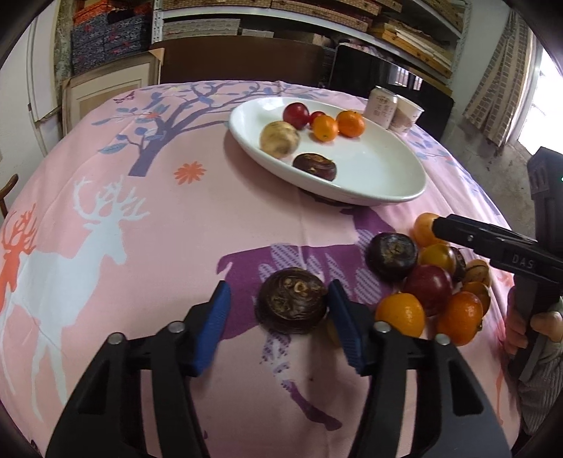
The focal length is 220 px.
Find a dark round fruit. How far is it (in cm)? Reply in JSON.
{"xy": [292, 301], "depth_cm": 11.3}
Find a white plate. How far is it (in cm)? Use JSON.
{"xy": [378, 169], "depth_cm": 25.8}
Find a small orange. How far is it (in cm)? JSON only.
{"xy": [401, 310], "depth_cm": 10.8}
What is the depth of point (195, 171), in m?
0.199
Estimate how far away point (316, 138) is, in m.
0.275
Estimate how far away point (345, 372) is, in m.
0.108
